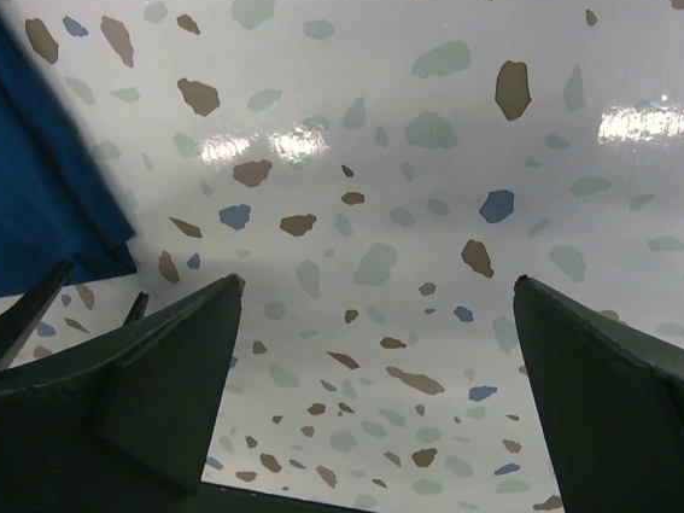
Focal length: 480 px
[INFO] the blue cloth near 52,211 sideways distance from gripper: 6 inches left
[INFO] the blue cloth near 52,211 forward separation from the gripper tips along the approach axis: 3 inches
